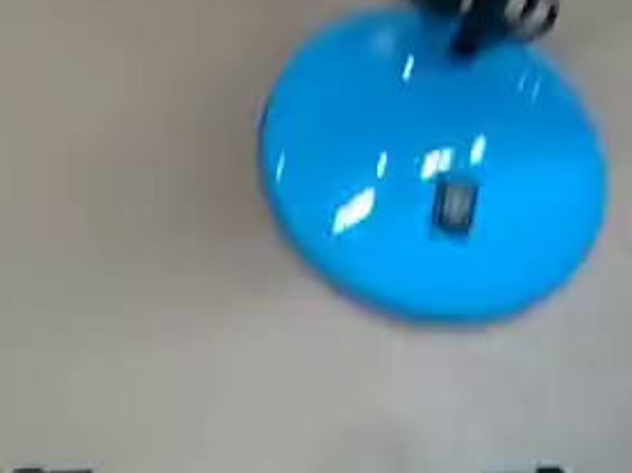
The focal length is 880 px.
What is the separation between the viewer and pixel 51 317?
30.4 cm

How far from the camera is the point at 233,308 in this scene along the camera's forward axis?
31.5cm

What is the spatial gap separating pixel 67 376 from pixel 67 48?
0.428 ft

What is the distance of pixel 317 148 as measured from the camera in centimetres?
33.3

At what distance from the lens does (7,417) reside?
28.9 centimetres

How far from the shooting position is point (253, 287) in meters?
0.320

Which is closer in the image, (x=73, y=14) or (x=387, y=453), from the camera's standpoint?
(x=387, y=453)

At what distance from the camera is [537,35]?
1.247 feet

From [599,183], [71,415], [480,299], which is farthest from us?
[599,183]

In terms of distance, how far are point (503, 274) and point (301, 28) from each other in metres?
0.133

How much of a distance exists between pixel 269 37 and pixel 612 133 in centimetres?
15.2

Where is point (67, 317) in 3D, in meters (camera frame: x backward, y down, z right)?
(-0.305, 0.027, -0.085)

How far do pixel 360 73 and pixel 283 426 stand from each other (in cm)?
13.9

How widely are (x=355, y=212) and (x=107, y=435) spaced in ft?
0.380

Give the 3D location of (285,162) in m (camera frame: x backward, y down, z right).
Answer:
(-0.329, -0.028, -0.011)

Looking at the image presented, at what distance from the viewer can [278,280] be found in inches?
12.67

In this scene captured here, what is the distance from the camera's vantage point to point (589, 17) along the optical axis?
396 mm

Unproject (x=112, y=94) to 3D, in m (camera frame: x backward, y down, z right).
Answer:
(-0.341, -0.055, -0.078)

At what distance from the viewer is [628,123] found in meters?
0.376

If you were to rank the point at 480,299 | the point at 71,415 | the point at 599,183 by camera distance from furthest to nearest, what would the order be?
1. the point at 599,183
2. the point at 480,299
3. the point at 71,415

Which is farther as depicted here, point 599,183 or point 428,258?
point 599,183

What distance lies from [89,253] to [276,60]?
110 mm

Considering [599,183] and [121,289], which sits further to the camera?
[599,183]
